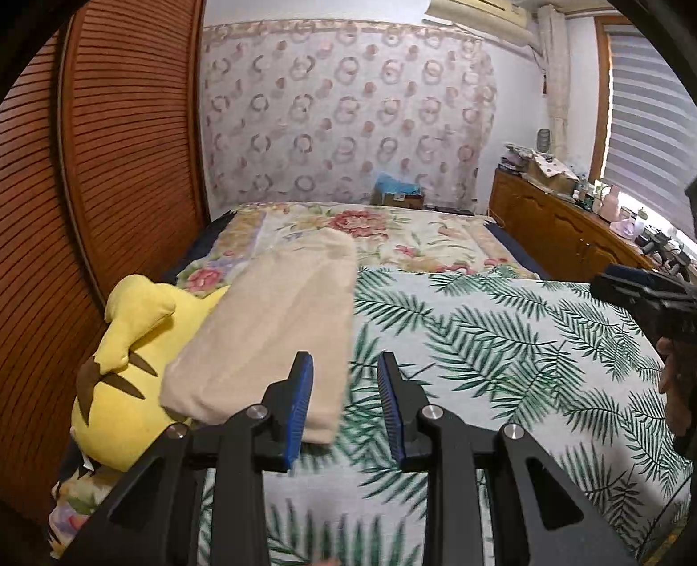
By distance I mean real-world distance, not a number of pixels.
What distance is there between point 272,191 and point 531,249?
197.6 centimetres

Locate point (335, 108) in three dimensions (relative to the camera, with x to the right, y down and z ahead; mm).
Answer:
(-93, -1255, 1685)

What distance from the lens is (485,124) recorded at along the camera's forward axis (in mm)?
1721

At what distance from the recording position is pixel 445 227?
1.29 m

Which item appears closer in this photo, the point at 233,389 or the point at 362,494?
the point at 362,494

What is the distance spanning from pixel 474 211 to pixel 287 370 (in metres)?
2.33

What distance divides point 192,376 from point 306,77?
6.731 ft

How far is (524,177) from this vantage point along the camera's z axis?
1.63 metres

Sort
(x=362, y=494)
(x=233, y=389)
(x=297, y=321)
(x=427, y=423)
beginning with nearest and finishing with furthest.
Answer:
(x=427, y=423)
(x=362, y=494)
(x=233, y=389)
(x=297, y=321)

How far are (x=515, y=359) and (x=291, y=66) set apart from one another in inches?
83.29

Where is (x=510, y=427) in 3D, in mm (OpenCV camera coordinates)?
(48, 43, 63)

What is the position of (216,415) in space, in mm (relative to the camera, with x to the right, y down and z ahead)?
(-96, 95, 164)

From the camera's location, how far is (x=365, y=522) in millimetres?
128

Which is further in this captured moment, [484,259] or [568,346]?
[484,259]

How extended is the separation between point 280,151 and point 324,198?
0.51 meters

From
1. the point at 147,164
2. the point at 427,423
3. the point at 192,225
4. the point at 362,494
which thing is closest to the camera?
the point at 427,423

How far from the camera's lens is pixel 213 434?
2.64 inches

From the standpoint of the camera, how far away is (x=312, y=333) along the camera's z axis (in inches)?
9.84

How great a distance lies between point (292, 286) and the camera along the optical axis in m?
0.30

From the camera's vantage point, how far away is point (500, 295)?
0.35 m

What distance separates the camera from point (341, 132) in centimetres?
179.0

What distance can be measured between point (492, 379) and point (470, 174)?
2.15 m

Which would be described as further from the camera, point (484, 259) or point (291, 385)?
point (484, 259)
